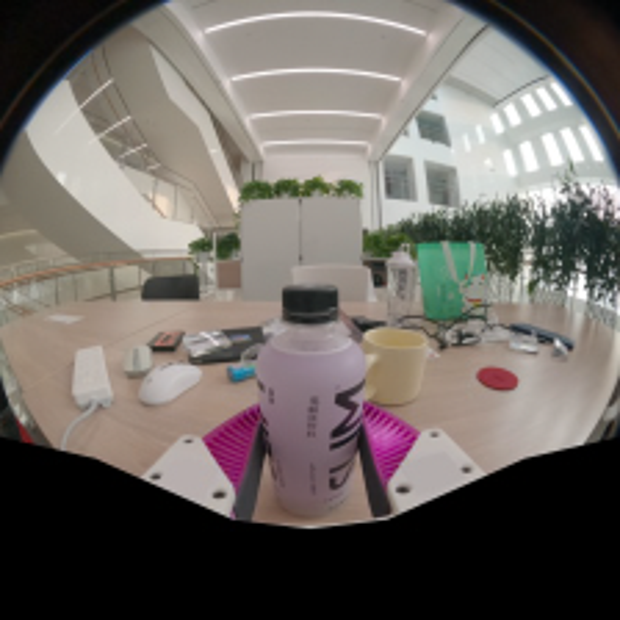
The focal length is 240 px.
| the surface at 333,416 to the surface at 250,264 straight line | 3.135 m. |
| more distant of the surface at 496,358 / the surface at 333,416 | The surface at 496,358. |
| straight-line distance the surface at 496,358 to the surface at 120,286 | 4.304 m. |
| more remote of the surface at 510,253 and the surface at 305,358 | The surface at 510,253. |
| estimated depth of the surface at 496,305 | 0.995 m. |
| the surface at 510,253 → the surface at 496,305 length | 2.036 m. |
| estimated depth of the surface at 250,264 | 3.061 m. |
